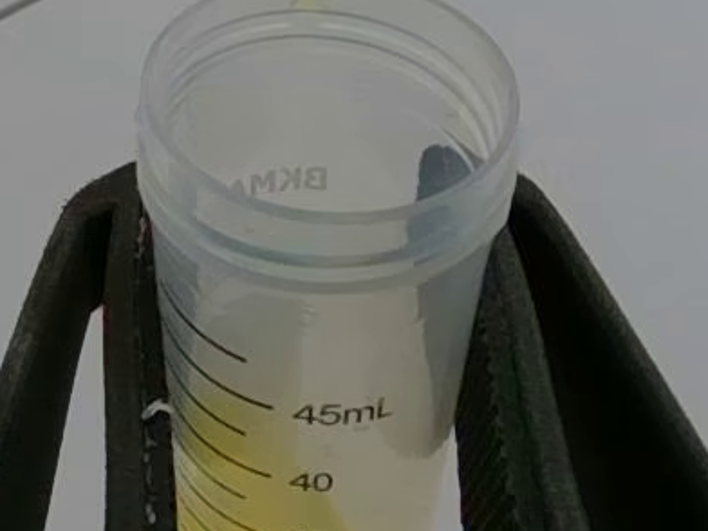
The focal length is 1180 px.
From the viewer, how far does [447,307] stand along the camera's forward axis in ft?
0.356

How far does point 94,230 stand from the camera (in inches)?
4.75

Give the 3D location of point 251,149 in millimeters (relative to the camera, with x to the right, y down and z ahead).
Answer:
(-11, -12, 123)

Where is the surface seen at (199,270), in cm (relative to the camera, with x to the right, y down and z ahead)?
(-1.4, 0.0, 10.4)

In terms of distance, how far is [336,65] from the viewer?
122 mm

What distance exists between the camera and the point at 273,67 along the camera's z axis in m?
0.121

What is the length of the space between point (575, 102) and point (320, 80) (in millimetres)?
241

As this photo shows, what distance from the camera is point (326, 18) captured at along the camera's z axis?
12.1 cm

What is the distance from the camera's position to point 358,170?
0.415 ft

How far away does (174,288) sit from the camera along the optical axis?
4.31 inches

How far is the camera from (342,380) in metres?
0.108

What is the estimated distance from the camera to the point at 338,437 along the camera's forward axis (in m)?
0.112

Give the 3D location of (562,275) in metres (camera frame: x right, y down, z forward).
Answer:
(0.019, 0.001, 0.112)
